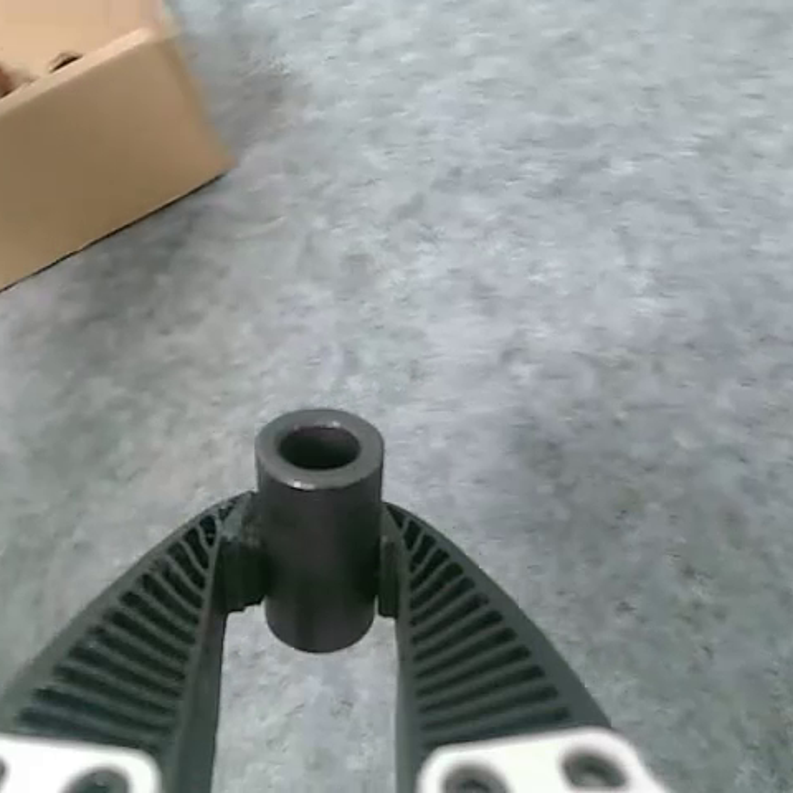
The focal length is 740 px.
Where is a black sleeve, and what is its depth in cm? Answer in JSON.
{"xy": [318, 526], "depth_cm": 11.1}
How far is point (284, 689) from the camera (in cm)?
21.5
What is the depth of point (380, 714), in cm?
20.7
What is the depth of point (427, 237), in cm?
26.9
